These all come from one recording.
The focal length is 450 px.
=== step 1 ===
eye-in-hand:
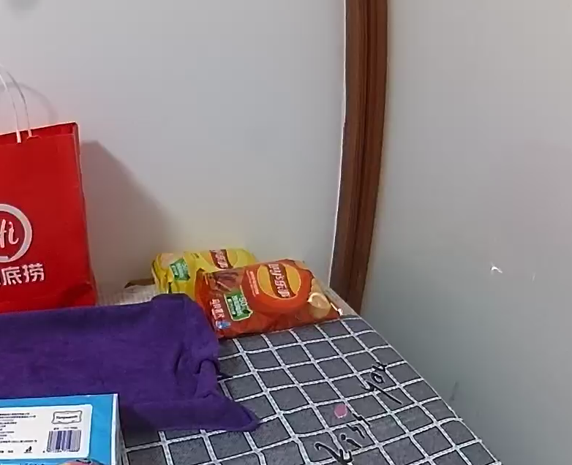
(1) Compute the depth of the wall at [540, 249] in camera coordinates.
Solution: 514 millimeters
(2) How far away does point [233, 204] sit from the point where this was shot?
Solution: 772 millimeters
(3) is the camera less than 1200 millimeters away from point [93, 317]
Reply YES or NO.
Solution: YES
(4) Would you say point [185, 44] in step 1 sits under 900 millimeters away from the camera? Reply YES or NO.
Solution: YES
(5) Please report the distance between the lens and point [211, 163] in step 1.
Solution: 731 millimeters
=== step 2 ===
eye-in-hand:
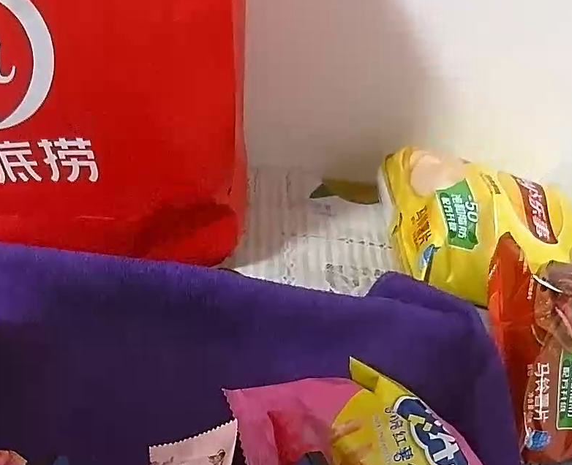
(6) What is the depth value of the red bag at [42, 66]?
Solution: 160 millimeters
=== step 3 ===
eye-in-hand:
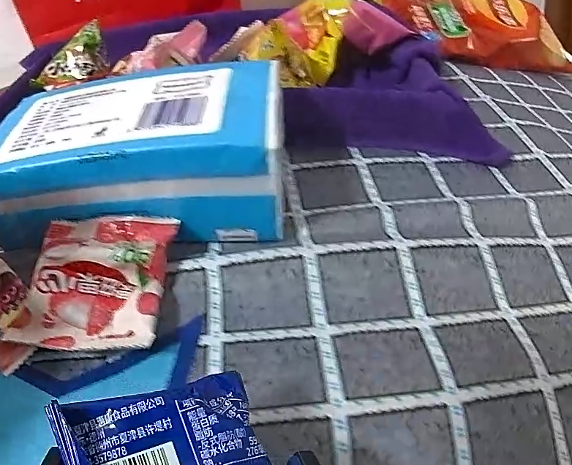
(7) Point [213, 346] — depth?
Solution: 168 millimeters
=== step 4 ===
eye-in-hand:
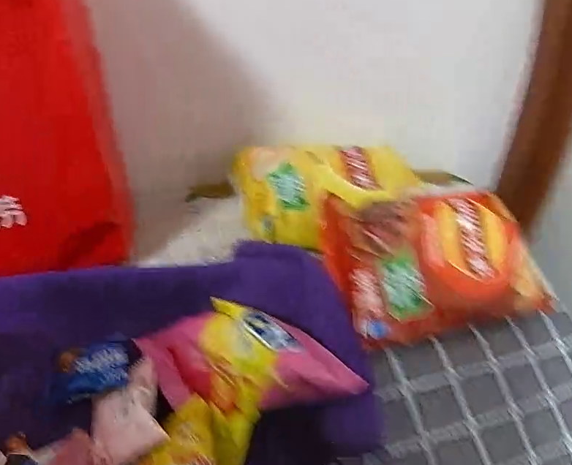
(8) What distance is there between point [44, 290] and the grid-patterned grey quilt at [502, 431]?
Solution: 345 millimeters
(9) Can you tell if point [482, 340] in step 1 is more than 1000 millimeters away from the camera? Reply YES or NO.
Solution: NO
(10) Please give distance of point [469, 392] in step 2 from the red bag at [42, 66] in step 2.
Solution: 235 millimeters
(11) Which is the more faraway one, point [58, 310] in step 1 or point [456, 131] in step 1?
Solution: Point [456, 131] in step 1
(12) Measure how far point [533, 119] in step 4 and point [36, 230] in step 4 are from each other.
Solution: 537 millimeters
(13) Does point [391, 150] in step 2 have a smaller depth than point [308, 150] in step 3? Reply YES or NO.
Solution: NO
